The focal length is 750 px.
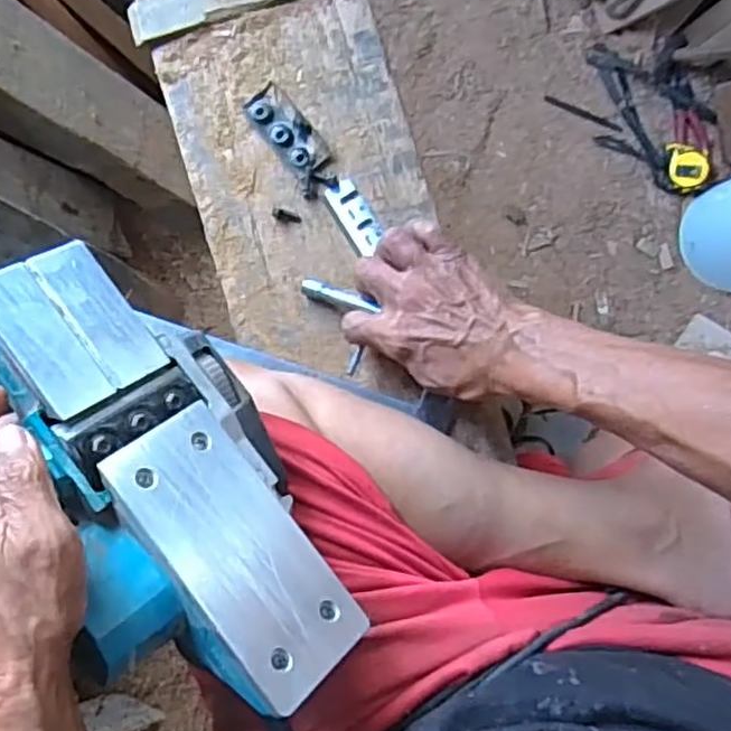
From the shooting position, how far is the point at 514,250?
126.0 cm

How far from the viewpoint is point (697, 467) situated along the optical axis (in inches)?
16.75

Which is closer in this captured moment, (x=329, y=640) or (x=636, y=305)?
(x=329, y=640)

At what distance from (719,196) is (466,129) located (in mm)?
390

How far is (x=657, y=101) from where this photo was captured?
4.208 ft

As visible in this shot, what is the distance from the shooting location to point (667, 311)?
1.268 m

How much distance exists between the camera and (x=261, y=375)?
1.705 ft

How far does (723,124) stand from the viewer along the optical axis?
1.268 metres

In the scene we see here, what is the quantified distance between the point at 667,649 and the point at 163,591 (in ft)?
1.113

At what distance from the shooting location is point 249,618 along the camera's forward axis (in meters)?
0.379

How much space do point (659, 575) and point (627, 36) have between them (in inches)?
38.04

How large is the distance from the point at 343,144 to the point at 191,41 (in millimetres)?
156

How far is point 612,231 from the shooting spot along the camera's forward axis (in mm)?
1271

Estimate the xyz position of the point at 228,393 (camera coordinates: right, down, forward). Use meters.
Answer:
(-0.082, 0.017, 0.441)

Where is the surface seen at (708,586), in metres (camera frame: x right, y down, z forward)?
(0.243, 0.159, 0.576)

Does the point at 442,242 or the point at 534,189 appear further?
the point at 534,189

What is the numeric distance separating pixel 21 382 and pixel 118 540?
98 millimetres

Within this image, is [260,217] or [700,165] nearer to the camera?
[260,217]

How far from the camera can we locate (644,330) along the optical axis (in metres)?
1.271

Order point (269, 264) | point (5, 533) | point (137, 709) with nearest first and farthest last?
point (5, 533)
point (269, 264)
point (137, 709)

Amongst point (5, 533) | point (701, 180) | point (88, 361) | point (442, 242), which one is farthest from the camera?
point (701, 180)

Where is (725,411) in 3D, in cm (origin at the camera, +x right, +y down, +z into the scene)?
(18.0, 2.4, 40.9)

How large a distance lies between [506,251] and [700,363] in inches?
32.81
